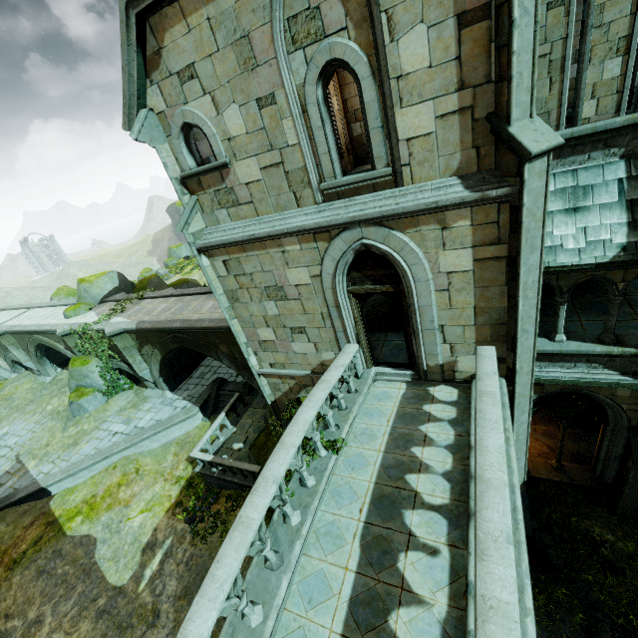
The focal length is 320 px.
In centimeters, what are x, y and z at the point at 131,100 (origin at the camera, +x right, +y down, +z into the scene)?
(-408, -475, 693)

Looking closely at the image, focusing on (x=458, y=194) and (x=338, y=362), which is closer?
(x=458, y=194)

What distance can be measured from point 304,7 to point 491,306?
636 centimetres

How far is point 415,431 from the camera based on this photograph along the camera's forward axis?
6922 millimetres

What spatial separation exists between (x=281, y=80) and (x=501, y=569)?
791 centimetres

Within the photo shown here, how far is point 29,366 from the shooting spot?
25719 millimetres

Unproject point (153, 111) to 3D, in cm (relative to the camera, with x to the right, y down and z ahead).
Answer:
(-373, -468, 718)

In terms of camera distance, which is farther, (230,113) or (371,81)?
(230,113)

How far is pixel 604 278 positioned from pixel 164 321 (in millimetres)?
16896

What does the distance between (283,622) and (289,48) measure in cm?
927

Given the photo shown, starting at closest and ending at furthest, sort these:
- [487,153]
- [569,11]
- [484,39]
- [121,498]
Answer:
[484,39] → [487,153] → [569,11] → [121,498]

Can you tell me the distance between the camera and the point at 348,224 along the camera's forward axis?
675 cm

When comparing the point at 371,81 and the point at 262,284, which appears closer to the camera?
the point at 371,81

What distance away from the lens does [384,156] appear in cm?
603

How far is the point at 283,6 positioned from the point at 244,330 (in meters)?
7.48

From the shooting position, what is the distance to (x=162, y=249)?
76125mm

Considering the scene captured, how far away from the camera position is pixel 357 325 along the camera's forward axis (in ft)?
27.0

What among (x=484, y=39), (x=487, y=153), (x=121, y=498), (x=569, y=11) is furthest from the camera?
(x=121, y=498)

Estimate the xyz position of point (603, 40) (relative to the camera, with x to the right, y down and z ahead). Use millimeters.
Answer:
(5228, -5118, 5859)

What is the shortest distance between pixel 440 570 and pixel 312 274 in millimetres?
6042

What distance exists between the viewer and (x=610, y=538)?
30.8 feet

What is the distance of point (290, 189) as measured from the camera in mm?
7051

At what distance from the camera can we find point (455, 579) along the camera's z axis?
449cm
